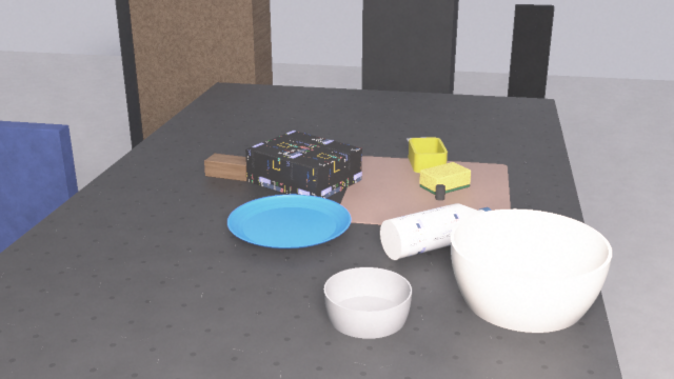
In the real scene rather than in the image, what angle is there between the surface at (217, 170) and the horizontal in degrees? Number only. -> 90
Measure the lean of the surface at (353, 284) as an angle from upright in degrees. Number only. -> 9
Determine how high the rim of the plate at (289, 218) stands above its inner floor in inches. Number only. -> 0.6
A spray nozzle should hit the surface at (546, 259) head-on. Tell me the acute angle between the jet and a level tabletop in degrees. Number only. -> 22
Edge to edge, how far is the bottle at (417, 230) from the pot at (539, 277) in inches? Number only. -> 2.5
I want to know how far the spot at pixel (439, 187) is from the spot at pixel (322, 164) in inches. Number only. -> 9.1
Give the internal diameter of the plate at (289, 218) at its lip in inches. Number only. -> 8.4
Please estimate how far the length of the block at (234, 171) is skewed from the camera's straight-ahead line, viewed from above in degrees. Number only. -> 72
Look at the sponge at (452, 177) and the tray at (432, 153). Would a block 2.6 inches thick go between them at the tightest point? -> no
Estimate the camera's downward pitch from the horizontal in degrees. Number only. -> 23
